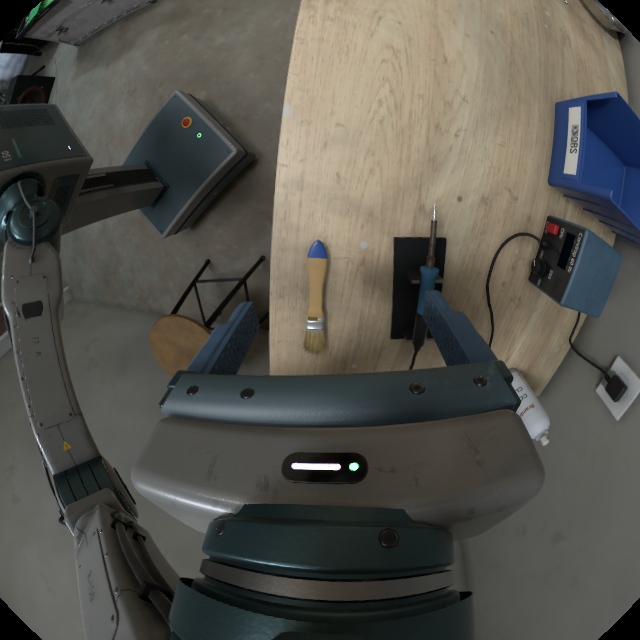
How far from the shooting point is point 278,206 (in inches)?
11.29

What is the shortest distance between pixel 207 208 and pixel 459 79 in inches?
47.53

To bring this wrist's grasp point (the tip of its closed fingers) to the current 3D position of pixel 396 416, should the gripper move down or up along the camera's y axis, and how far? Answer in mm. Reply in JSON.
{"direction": "down", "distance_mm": 32}

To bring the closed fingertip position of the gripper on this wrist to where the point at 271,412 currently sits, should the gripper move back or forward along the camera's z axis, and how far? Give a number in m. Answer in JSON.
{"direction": "back", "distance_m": 0.097}

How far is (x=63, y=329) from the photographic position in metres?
1.120

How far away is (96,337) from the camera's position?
113.6 centimetres

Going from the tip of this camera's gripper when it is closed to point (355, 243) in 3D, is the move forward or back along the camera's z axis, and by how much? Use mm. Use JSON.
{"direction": "forward", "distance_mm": 142}

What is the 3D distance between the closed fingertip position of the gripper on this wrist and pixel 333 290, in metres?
0.180

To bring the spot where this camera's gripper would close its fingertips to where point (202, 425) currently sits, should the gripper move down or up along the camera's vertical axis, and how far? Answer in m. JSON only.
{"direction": "down", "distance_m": 0.037}

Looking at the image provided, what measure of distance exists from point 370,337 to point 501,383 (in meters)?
0.313

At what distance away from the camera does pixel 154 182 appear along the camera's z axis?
0.752 m

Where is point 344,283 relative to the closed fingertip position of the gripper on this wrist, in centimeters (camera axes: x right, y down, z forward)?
(2.0, -4.1, 17.0)

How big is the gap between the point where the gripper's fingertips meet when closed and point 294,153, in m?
0.211

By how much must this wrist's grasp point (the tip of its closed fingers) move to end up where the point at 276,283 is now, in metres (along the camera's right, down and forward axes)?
(-0.071, -0.042, 0.177)

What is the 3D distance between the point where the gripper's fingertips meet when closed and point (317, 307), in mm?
181

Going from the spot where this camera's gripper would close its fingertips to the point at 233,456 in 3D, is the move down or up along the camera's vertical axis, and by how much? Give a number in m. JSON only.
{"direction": "down", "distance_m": 0.040}

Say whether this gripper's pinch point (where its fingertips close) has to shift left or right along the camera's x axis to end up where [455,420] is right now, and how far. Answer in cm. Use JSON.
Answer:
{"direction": "right", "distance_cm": 2.2}

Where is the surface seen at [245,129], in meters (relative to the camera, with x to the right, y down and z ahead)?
(-0.339, -0.867, 0.901)

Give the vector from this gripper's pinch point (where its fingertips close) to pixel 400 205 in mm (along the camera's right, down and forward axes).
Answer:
(84, -131, 112)

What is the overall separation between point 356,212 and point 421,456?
11.26 inches
